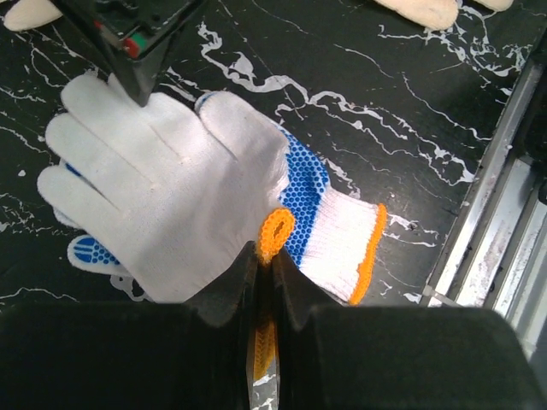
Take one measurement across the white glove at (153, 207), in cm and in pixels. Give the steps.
True size ≈ 11.9 cm
Endpoints: (135, 279), (180, 103)
Size in pixels = √((180 - 135)² + (279 - 103)²) = 182 px
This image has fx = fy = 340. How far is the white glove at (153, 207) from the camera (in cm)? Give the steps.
Distance = focal length × true size / size in pixels = 340 × 11.9 / 182 = 22.2 cm
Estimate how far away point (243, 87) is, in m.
0.250
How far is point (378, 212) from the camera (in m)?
0.236
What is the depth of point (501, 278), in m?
0.256
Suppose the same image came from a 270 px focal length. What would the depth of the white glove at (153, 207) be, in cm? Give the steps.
Distance = focal length × true size / size in pixels = 270 × 11.9 / 182 = 17.7 cm
